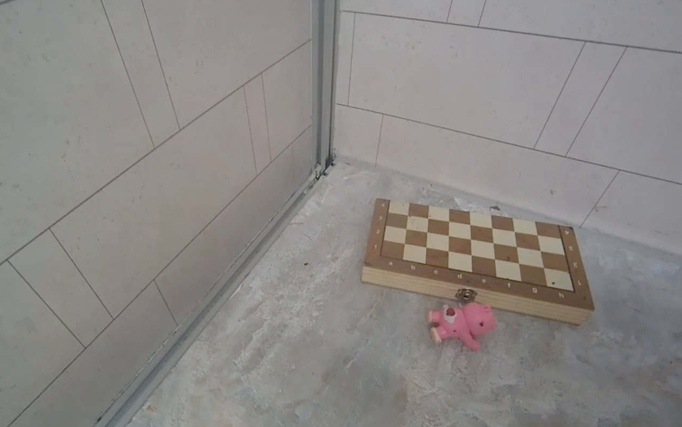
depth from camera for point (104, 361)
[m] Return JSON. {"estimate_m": 0.326}
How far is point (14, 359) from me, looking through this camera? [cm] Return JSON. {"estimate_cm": 24.2}
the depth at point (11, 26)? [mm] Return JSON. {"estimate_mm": 205}
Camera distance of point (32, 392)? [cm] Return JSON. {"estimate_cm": 26.1}
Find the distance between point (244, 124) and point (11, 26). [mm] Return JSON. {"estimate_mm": 241}
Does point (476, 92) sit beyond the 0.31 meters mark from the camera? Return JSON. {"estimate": true}
